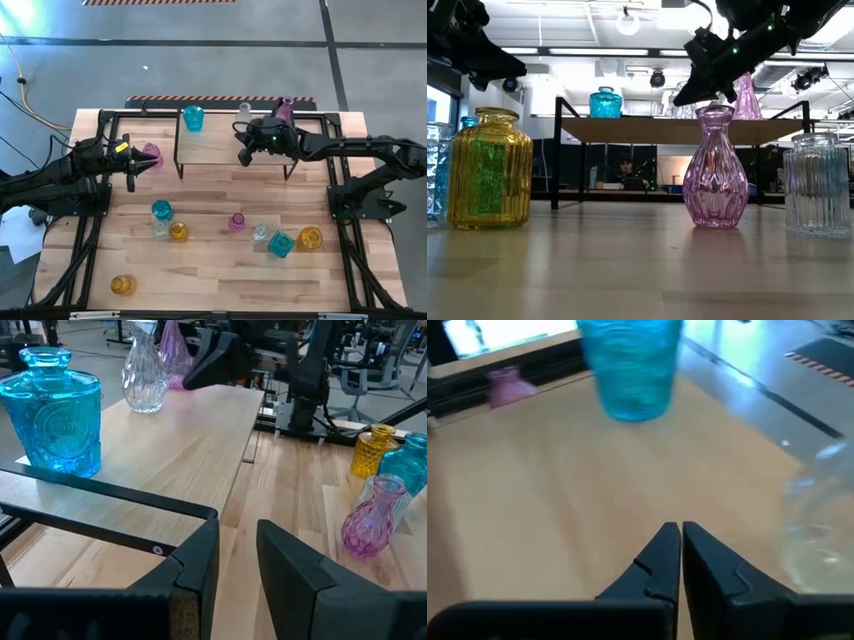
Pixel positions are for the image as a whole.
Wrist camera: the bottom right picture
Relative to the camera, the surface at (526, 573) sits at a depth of 15.4 cm.
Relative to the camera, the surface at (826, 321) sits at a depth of 263.5 cm.
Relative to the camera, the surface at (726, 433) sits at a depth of 21.7 cm.
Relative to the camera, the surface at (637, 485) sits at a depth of 18.9 cm.
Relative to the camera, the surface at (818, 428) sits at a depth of 171.9 cm.
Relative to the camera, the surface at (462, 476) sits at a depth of 20.2 cm.
